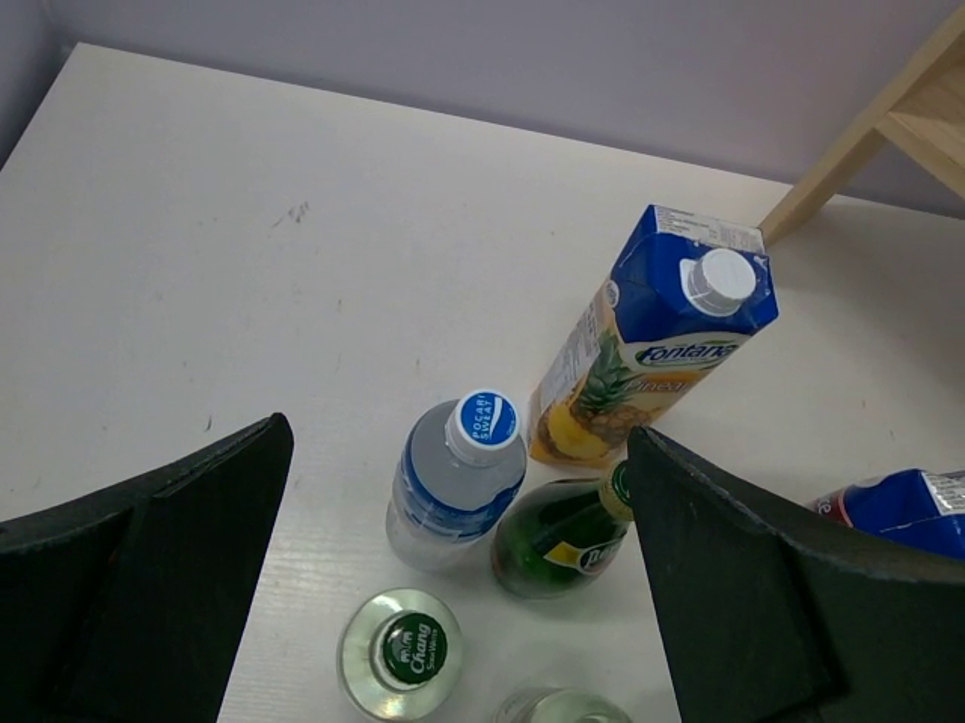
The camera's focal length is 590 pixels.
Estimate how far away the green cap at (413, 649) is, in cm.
24.5
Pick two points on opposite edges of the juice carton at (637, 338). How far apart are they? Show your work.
Physical span ≈ 7.7 cm
Endpoints: (588, 309), (701, 378)
Span in pixels = √((701 - 588)² + (378 - 309)²) = 132 px
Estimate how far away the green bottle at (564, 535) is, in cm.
34.5
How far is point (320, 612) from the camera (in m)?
0.391
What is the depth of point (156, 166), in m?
0.531
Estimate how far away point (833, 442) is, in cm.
54.4
